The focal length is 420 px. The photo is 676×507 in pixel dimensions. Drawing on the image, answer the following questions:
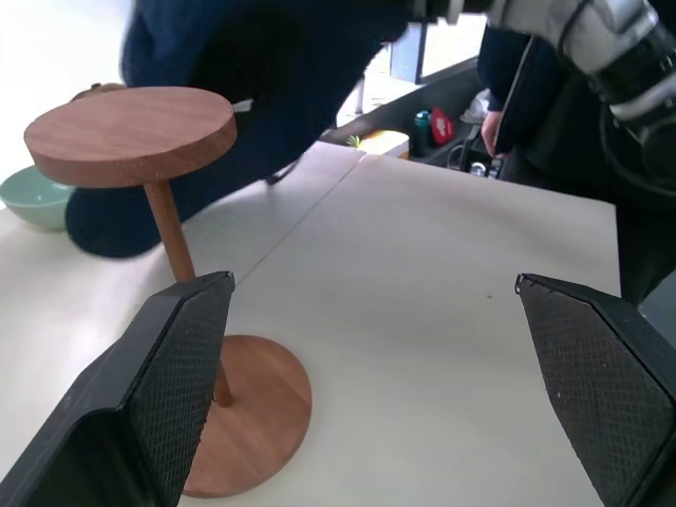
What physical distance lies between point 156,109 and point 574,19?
0.308m

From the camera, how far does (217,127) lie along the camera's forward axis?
194 millimetres

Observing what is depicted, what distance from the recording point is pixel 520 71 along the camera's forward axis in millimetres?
684

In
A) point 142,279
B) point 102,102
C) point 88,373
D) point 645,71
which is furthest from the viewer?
point 142,279

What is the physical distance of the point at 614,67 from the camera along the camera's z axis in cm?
32.3

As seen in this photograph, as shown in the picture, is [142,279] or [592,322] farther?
[142,279]

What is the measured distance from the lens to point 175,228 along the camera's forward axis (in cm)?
23.2

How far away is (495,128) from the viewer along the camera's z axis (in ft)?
2.637

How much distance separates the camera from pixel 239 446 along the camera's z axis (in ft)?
1.034

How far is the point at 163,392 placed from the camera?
66mm

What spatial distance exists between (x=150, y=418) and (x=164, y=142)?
14.9 cm

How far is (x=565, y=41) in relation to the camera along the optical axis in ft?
1.069

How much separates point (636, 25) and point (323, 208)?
1.257 ft

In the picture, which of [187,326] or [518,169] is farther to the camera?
[518,169]

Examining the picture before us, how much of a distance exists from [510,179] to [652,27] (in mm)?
568

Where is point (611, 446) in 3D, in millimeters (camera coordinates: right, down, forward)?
(45, 31, 67)

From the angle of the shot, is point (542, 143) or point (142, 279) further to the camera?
point (542, 143)

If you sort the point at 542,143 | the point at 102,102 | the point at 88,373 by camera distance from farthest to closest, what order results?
the point at 542,143
the point at 102,102
the point at 88,373

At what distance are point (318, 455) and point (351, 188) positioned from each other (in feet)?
1.334

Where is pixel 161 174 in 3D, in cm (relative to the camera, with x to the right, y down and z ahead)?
(-7.5, -3.4, 17.7)

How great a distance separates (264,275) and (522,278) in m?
0.389

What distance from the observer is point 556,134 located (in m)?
0.726

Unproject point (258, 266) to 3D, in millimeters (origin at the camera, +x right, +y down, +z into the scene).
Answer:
(-92, 14, 482)
